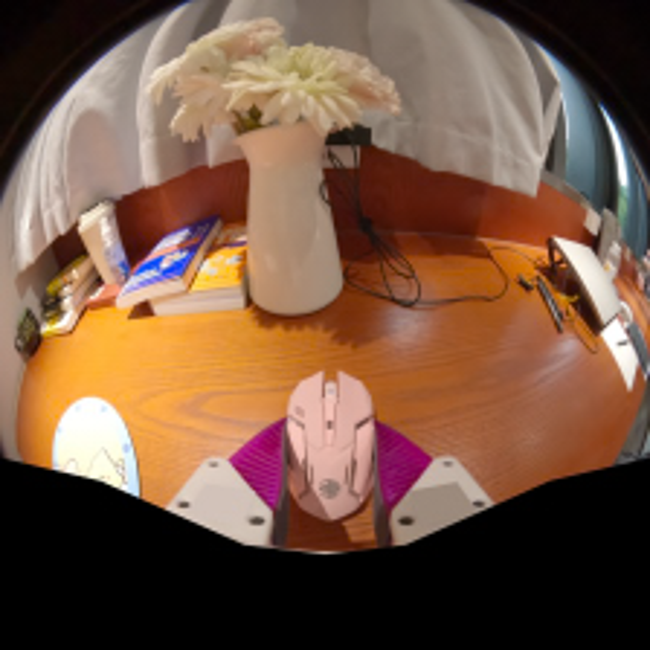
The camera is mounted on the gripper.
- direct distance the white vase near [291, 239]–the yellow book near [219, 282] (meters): 0.120
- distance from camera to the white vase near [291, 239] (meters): 0.257
